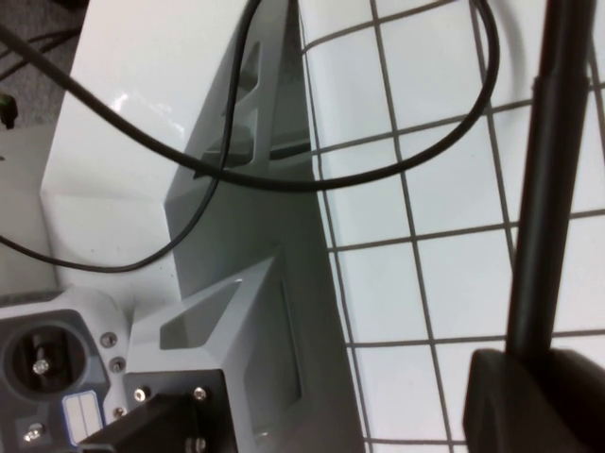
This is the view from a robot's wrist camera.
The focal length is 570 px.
the pen located at 547,188 observed depth = 102 millimeters
depth of the spot at 84,162 = 451 millimeters
farther item, the spot at 549,262 vs the spot at 203,191 = The spot at 203,191
